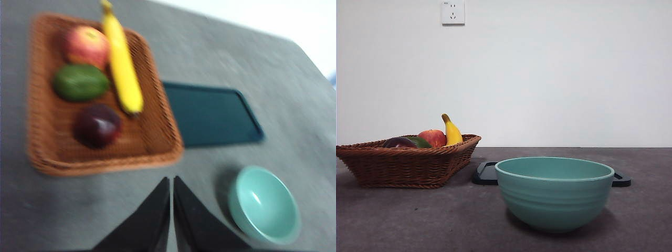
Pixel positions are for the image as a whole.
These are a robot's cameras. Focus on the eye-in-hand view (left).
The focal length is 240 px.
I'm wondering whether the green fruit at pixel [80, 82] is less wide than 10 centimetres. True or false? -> true
